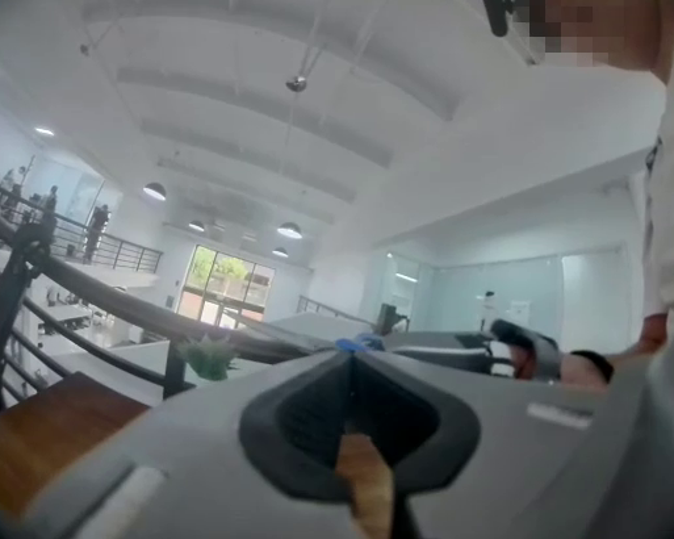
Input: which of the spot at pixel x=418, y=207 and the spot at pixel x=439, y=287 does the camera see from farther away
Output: spot at pixel x=439, y=287
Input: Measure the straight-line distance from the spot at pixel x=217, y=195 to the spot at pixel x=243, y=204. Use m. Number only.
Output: 0.92
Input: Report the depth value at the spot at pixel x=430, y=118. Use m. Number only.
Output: 2.27
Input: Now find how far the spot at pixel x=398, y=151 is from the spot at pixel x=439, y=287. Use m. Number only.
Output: 3.02
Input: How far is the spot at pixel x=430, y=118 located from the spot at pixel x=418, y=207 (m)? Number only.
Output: 1.43
